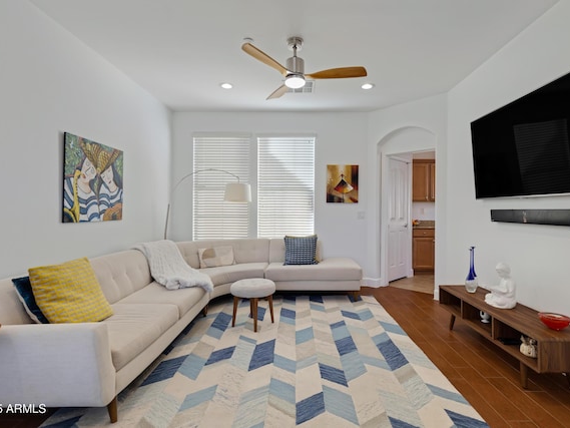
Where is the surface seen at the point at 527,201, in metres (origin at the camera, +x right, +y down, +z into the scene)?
(2.17, -0.11, 2.67)

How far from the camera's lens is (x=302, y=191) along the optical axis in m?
5.23

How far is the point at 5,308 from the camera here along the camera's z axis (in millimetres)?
1988

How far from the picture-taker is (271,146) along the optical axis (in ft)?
17.1

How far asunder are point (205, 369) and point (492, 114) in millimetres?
3505

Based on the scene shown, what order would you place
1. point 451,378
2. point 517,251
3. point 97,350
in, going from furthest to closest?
point 517,251, point 451,378, point 97,350

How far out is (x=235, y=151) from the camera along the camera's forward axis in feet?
17.2

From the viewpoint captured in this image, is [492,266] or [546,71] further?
[492,266]

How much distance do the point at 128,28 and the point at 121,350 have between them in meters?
2.64

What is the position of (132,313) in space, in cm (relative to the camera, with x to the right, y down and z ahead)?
(-124, 81, 255)

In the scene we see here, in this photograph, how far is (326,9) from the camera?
245cm

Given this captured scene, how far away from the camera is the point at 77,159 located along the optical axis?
2950 millimetres

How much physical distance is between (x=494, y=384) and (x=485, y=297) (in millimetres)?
830

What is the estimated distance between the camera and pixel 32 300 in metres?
2.09

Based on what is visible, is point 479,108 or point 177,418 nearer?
point 177,418

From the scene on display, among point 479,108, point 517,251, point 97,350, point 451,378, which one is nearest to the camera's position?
point 97,350

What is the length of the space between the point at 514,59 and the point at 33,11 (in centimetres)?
414

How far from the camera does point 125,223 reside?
385cm

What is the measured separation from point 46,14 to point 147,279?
2.59 meters

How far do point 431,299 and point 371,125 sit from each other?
289 centimetres

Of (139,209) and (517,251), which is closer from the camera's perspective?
(517,251)

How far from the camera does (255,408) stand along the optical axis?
2002mm

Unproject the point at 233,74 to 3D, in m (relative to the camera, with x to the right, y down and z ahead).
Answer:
(-0.60, -1.66, 3.67)
